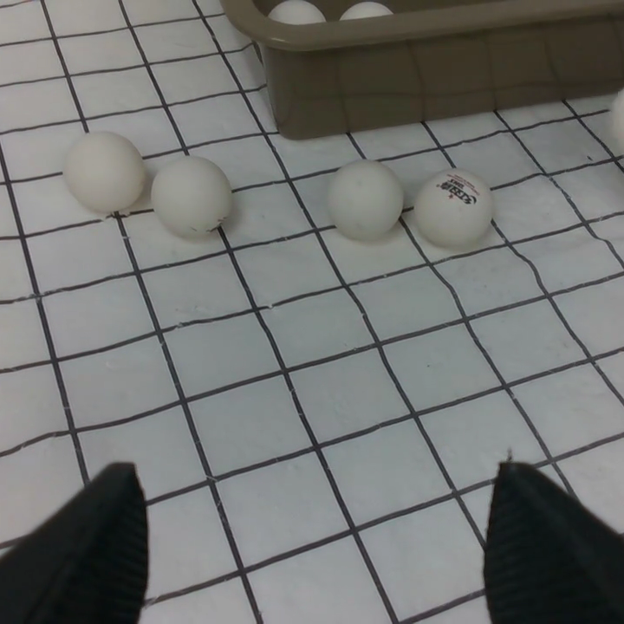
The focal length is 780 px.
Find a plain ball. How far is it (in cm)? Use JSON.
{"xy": [104, 163], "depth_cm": 39.3}
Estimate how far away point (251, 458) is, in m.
0.34
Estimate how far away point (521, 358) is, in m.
0.38
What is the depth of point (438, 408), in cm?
36.2
